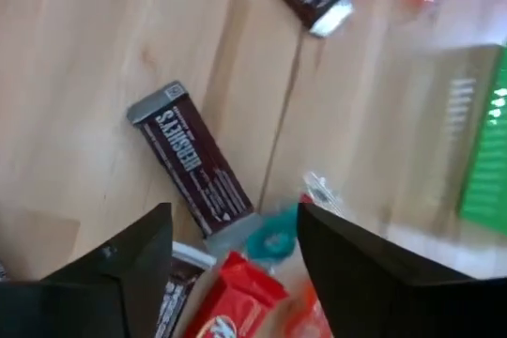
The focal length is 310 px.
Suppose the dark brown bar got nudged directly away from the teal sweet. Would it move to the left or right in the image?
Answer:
left
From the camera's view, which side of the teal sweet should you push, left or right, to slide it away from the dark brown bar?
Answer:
left
